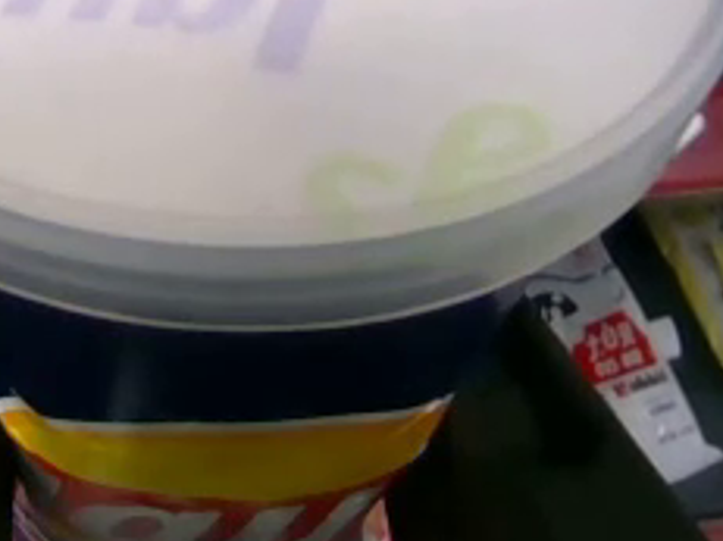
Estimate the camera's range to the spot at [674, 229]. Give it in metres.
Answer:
0.915 metres.
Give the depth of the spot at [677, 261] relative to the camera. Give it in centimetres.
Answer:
90.0 centimetres.
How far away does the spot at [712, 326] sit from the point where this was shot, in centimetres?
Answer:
87.1 centimetres.
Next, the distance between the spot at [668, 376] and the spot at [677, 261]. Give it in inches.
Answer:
5.3 inches.
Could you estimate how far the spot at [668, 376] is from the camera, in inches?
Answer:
31.5 inches.
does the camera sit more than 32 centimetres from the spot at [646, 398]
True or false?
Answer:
True.
